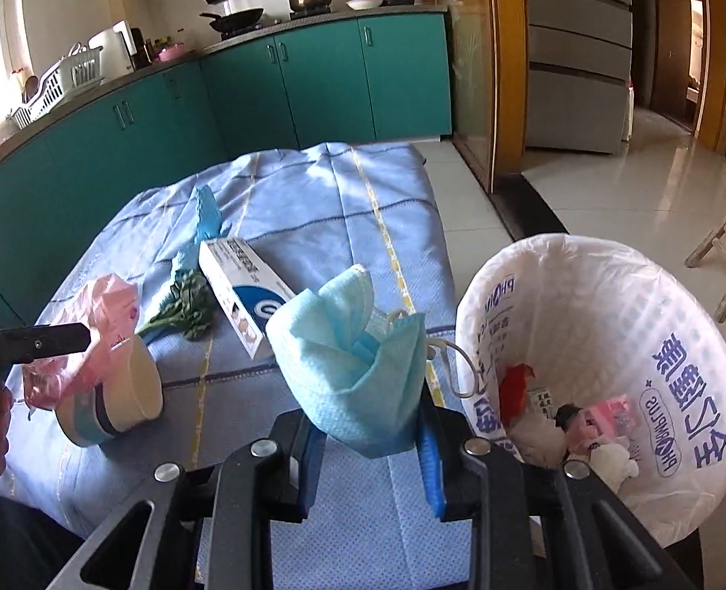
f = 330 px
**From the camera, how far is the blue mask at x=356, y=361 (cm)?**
approx. 9.1 cm

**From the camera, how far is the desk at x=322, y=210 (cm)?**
approx. 34.9 cm

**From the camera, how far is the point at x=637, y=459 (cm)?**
approx. 21.8 cm

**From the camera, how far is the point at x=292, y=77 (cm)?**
approx. 139.9 cm

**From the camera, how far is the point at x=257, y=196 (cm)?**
approx. 40.6 cm

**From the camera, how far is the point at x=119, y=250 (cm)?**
approx. 38.8 cm

